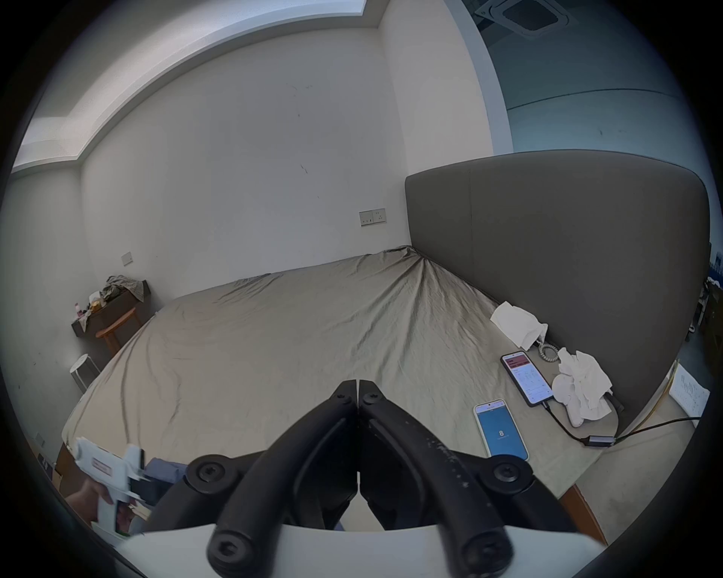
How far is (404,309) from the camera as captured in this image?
2.472 ft

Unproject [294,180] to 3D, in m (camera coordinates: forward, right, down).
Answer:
(1.219, -0.436, -0.706)

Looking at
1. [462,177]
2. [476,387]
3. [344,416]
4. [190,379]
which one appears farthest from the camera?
[462,177]

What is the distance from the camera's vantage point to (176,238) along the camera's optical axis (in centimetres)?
119.2

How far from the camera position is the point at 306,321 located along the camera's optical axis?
0.78 metres

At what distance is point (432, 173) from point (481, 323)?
28.43 inches

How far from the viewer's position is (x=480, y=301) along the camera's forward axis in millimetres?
709

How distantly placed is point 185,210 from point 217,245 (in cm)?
39.9

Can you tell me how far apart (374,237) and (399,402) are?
1.20 metres

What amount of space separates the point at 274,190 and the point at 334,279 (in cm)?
73.5

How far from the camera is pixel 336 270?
1272 millimetres

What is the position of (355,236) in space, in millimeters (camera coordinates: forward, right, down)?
(1427, -42, -359)

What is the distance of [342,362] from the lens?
21.90 inches

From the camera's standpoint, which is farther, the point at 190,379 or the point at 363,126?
the point at 363,126

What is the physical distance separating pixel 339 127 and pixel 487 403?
155.1cm

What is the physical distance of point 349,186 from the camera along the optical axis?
4.227ft

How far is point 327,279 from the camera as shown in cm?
114.4

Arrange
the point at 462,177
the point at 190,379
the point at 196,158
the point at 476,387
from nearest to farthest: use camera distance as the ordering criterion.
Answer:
1. the point at 476,387
2. the point at 190,379
3. the point at 462,177
4. the point at 196,158

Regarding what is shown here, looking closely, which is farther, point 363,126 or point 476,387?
point 363,126

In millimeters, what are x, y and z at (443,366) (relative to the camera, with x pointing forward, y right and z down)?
(480, 202, 190)

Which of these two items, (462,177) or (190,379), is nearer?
(190,379)

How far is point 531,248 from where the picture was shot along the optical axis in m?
0.45

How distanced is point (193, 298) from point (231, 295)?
440 mm
